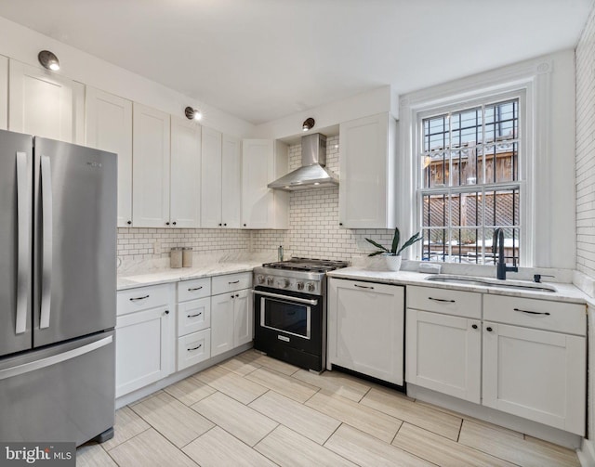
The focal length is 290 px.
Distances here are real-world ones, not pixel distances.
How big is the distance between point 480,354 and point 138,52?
355 cm

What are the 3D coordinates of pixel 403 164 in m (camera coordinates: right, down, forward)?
(1.13, -0.74, 3.15)

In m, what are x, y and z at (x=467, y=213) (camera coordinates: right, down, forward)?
(1.70, -0.21, 2.95)

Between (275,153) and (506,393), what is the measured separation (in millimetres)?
3311

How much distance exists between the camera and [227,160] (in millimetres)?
3586

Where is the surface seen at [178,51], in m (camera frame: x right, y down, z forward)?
(-0.97, -1.49, 2.41)

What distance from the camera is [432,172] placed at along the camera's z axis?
3148mm

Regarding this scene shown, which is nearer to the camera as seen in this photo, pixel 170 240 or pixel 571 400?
pixel 571 400

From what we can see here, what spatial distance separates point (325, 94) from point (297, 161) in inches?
41.9

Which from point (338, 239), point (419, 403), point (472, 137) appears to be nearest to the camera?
point (419, 403)

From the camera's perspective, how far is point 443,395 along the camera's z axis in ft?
7.62

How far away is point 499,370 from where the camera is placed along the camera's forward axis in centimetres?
206

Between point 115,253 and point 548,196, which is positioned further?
point 548,196

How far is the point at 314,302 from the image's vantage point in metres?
2.84

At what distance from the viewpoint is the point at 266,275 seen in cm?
322

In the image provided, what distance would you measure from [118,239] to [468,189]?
3460 mm

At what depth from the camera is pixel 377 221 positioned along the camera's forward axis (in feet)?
9.92

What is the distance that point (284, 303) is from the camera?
3.07m

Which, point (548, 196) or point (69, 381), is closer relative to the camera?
point (69, 381)

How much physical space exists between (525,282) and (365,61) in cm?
225

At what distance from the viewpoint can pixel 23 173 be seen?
1.56 meters

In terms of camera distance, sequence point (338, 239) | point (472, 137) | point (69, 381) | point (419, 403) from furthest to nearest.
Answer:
point (338, 239), point (472, 137), point (419, 403), point (69, 381)

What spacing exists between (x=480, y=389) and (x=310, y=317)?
1.44 m
